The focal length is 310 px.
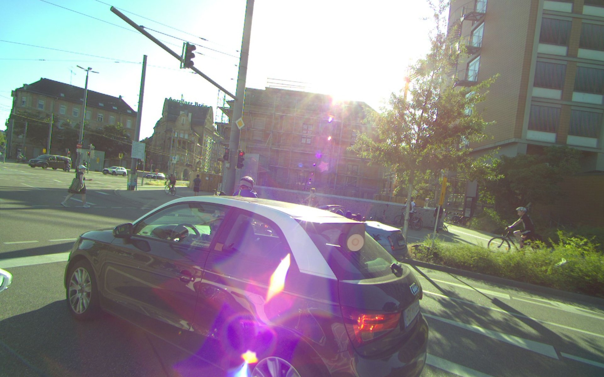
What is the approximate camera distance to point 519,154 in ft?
77.9

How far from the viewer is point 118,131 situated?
74.1 metres

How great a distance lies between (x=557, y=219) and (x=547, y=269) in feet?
77.0

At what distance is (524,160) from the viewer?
2353cm

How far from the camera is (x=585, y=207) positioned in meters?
23.7

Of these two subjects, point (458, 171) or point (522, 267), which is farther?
point (458, 171)

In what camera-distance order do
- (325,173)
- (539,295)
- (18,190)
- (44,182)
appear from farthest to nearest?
1. (325,173)
2. (44,182)
3. (18,190)
4. (539,295)

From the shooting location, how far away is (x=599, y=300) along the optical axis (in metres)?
7.11

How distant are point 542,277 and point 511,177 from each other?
18854mm

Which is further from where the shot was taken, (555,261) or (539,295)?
(555,261)

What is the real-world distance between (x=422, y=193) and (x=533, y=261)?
38328 millimetres

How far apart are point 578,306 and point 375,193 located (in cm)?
3221

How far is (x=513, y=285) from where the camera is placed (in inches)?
312

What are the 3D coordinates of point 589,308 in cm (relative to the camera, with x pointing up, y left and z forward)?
(-227, -600, 652)

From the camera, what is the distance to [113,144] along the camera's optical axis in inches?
2907

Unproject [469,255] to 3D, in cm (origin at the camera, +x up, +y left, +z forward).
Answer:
(-162, -480, 898)

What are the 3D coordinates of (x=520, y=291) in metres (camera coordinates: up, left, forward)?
(-2.17, -5.16, 7.37)

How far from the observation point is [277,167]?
37.1 m

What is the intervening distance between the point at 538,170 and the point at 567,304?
67.7 feet

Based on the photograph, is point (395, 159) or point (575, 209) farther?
point (575, 209)

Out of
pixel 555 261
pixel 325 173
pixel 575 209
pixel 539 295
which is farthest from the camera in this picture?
pixel 325 173

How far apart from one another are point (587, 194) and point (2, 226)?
3296 centimetres

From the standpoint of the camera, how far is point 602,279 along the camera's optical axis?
23.9 feet
